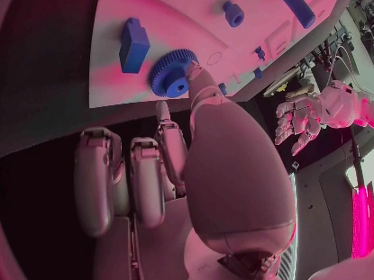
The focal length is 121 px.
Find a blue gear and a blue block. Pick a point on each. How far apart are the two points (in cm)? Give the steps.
Blue gear: pixel (172, 72), depth ≈ 12.0 cm
Blue block: pixel (133, 45), depth ≈ 5.8 cm
Offset in the image plane ≈ 1.4 cm
Depth offset = 12.0 - 5.8 = 6.2 cm
Straight-line distance = √(offset in the image plane² + depth offset²) = √(1.4² + 6.2²) = 6.4 cm
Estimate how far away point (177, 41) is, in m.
0.101
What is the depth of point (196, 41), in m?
0.114
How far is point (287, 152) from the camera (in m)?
2.156
